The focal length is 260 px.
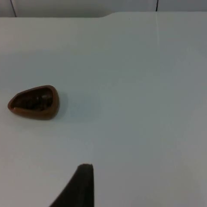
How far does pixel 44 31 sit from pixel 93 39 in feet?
0.435

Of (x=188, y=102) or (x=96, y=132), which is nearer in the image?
(x=96, y=132)

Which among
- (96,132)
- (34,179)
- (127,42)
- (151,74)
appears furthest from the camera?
(127,42)

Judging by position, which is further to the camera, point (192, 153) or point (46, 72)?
point (46, 72)

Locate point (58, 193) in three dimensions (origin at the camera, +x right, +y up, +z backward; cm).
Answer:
(-6.8, -13.8, -39.8)

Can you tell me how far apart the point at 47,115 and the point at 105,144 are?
0.121m

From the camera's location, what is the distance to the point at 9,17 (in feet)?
2.420

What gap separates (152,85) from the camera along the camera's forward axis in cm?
54.3

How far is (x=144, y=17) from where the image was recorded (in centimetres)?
71.5

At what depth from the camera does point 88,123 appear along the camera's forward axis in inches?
19.06

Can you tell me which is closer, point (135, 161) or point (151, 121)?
point (135, 161)

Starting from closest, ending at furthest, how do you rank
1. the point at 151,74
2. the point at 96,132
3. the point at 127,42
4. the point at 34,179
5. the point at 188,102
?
the point at 34,179
the point at 96,132
the point at 188,102
the point at 151,74
the point at 127,42

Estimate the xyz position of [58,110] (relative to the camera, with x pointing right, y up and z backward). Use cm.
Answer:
(-8.7, -1.3, -50.7)

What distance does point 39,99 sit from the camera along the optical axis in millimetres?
512

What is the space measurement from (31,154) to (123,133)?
162 mm

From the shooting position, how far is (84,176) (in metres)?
0.101

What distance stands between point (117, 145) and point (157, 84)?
0.563 ft

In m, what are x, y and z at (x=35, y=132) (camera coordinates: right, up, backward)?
(-0.123, -0.053, -0.475)

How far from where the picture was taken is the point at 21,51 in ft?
2.086

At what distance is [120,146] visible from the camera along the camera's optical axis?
0.449 metres

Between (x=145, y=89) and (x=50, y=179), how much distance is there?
0.845ft

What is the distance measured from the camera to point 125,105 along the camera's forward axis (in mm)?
510

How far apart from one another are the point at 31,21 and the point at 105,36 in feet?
0.698
